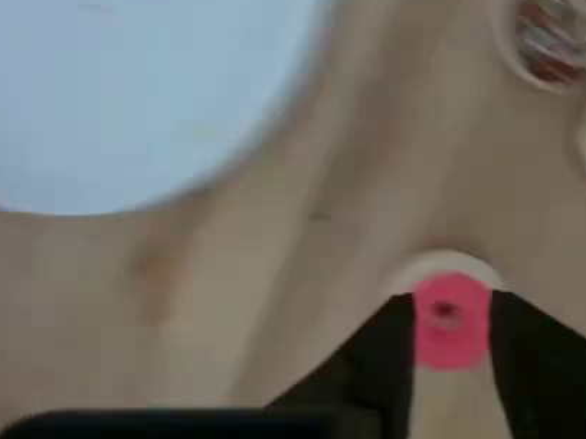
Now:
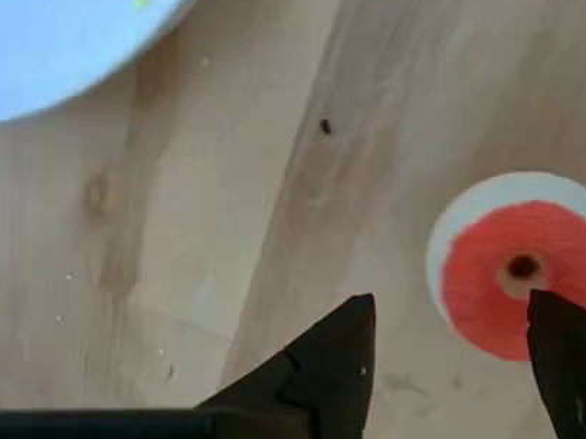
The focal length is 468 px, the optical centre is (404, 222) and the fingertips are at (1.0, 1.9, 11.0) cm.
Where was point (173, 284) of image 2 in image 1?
[198, 322]
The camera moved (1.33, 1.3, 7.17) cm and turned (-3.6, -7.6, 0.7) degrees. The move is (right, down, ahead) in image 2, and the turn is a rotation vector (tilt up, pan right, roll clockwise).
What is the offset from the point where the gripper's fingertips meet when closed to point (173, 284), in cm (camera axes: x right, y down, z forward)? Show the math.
In image 1: (198, 322)
Lens distortion: small
With the camera's turn undone = (198, 322) rotated by (3.6, 7.6, -0.7) degrees = (271, 290)
Disparity in x = 271 - 173 = 98 px
Pixels from centre = 271 - 404 = -133 px
Depth = (focal length * move right - pixels from centre * move ahead) / disparity = (468 * 1.33 - (-133) * 7.17) / 98 = (622.44 - (-953.61)) / 98 = 1576.05 / 98 = 16.1 cm
Right of the camera = (x - centre x) * depth / focal length = (173 - 404) * 16.1 / 468 = -7.9 cm
Down from the camera = (y - centre y) * depth / focal length = (284 - 222) * 16.1 / 468 = 2.1 cm
Offset = (right, down, depth) - fingertips = (-7.9, 2.1, 16.1) - (1.0, 1.9, 11.0) = (-8.9, 0.2, 5.1) cm
Between the fingers? no
